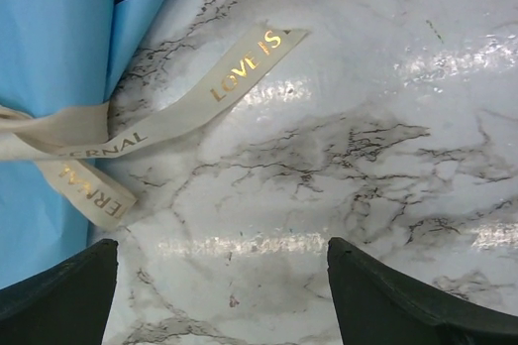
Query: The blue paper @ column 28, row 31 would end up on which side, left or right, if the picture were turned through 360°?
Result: Left.
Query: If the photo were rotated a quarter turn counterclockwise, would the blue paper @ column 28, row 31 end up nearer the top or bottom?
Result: Bottom.
